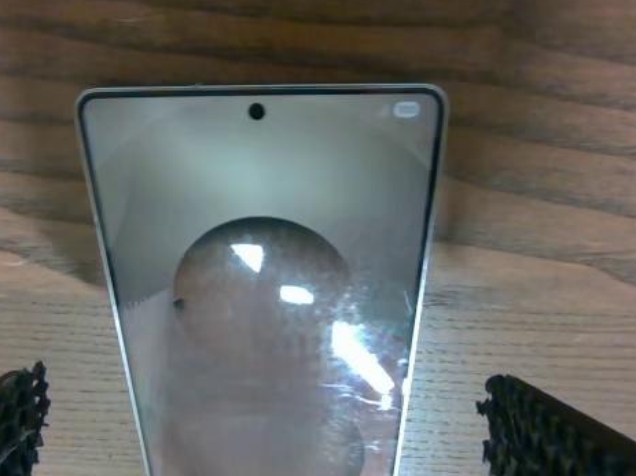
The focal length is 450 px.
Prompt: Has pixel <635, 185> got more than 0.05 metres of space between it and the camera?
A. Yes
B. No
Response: A. Yes

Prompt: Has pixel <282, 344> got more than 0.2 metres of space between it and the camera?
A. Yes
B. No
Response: B. No

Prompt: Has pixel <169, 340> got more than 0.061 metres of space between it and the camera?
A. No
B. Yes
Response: B. Yes

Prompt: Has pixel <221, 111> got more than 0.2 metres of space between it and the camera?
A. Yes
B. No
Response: B. No

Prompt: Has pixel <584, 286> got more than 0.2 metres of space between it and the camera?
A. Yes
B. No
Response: B. No

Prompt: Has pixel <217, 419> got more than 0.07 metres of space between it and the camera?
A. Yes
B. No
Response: A. Yes

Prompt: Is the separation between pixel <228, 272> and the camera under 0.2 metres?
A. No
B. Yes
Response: B. Yes

